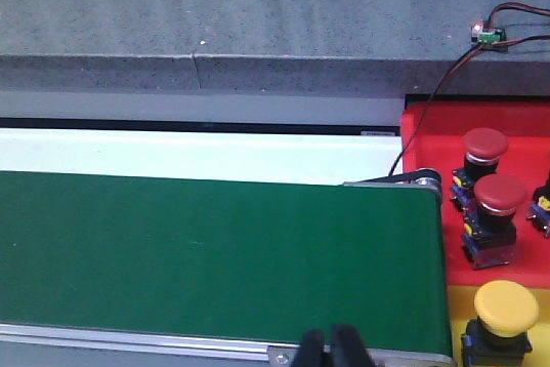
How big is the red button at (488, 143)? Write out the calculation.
Actual span ≈ 3.4 cm
Endpoints: (464, 143), (507, 143)
Span in the image = 507 - 464 = 43 px
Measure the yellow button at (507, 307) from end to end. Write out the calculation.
Actual span ≈ 3.7 cm
Endpoints: (488, 282), (525, 331)
Span in the image = √((525 - 488)² + (331 - 282)²) = 61 px
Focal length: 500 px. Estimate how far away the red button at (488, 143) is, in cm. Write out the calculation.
Depth = focal length · actual span / span in the image = 500 · 3.4 / 43 = 39.5 cm
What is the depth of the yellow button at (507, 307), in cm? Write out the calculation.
Depth = focal length · actual span / span in the image = 500 · 3.7 / 61 = 30.3 cm
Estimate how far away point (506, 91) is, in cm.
50.9
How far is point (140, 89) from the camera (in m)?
0.541
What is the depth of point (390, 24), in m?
0.549
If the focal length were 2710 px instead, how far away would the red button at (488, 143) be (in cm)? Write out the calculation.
Depth = focal length · actual span / span in the image = 2710 · 3.4 / 43 = 214.3 cm
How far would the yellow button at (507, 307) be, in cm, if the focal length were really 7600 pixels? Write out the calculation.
Depth = focal length · actual span / span in the image = 7600 · 3.7 / 61 = 461.0 cm
